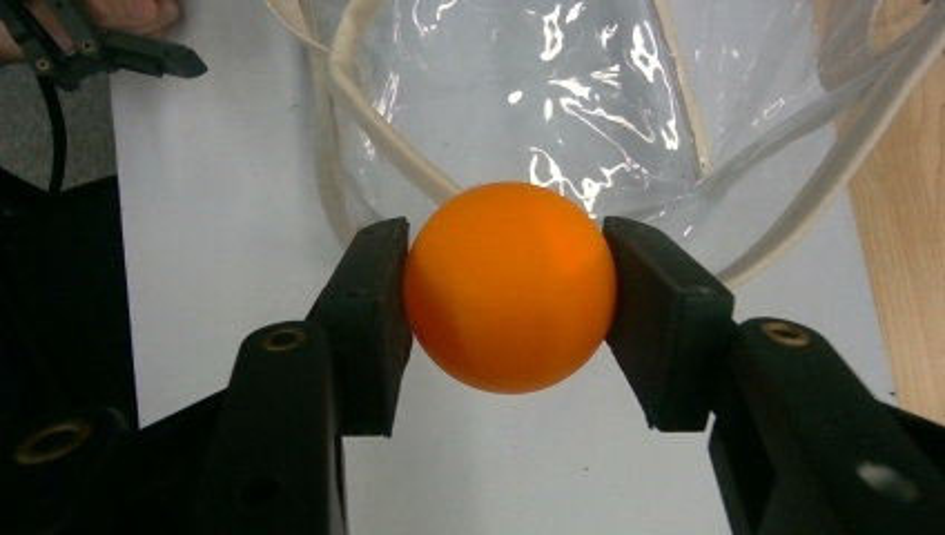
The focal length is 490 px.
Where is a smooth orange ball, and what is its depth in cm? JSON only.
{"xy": [509, 288], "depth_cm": 8.7}
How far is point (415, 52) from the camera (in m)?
0.34
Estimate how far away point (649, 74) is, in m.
0.33
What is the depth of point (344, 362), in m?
0.08
